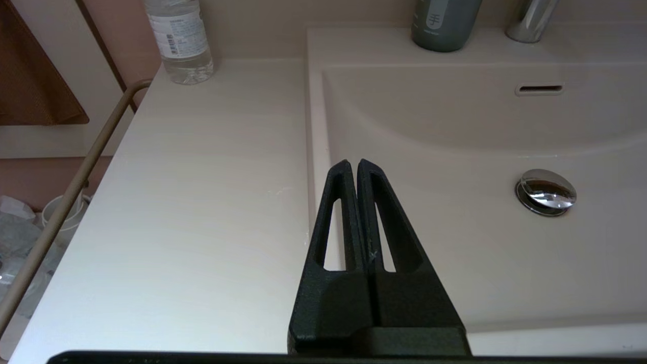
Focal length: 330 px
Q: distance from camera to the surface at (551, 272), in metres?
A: approx. 0.31 metres
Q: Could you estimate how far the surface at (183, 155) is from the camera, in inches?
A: approx. 15 inches
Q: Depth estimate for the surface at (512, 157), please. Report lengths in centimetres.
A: approx. 42 centimetres
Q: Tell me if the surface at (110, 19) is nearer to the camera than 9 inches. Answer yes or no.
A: no
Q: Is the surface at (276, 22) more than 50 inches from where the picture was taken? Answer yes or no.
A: no
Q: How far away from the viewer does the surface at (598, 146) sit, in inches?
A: approx. 17 inches
